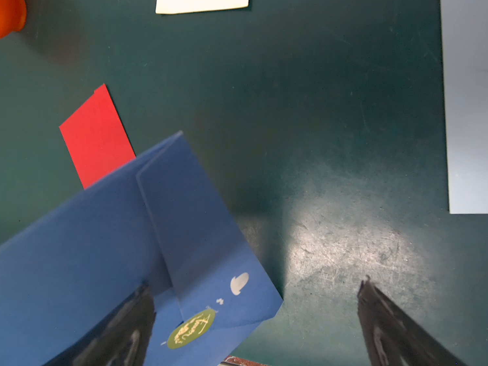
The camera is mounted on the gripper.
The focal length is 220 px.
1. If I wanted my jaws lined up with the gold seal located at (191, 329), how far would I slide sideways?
Looks like 38 millimeters left.
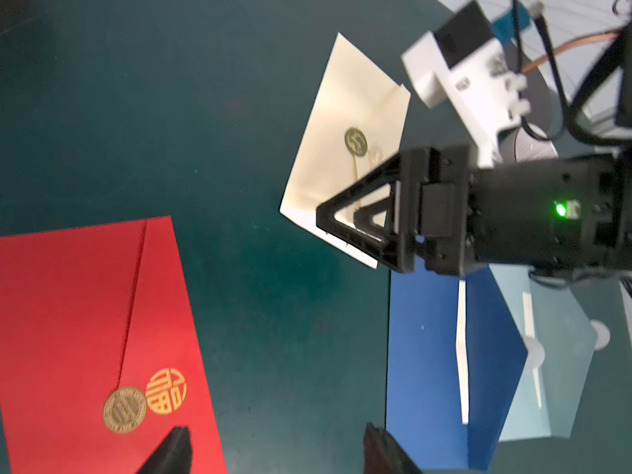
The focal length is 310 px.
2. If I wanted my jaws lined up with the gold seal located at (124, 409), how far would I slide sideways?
Looks like 97 millimeters left.
